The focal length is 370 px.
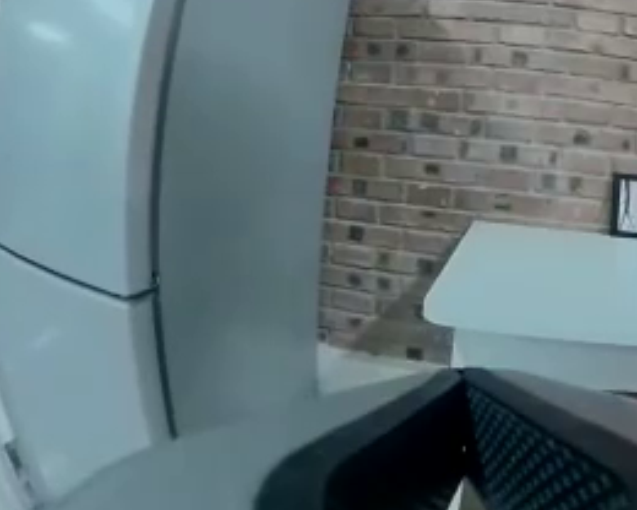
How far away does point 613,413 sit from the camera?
0.062 m

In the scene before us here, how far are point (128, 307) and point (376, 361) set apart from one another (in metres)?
0.693

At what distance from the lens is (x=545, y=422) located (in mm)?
66

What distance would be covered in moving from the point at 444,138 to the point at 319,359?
2.219ft

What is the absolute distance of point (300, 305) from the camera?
0.866 m

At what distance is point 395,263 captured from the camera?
0.920 metres

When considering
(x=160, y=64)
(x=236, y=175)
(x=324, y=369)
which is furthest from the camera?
(x=324, y=369)

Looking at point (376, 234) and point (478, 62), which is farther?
point (376, 234)

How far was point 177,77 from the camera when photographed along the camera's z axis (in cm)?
43.2

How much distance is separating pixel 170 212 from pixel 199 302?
5.74 inches

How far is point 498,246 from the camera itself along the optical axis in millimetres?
545

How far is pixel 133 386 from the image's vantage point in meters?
0.463

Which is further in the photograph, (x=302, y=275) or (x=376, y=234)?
(x=376, y=234)

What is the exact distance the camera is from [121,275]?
1.398 ft

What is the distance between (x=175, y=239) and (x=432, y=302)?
34.3cm

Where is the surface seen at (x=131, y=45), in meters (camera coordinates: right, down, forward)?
(-0.218, -0.213, 0.371)

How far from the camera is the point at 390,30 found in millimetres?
804

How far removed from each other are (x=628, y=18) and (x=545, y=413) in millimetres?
985

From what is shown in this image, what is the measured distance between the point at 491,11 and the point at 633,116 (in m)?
0.436

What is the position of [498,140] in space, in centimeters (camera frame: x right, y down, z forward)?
(40.5, -26.1, 74.5)

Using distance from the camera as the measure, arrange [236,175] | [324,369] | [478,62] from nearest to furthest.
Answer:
[236,175], [478,62], [324,369]

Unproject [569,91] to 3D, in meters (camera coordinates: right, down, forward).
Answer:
(0.554, -0.370, 0.644)

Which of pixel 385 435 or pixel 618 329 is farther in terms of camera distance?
pixel 618 329
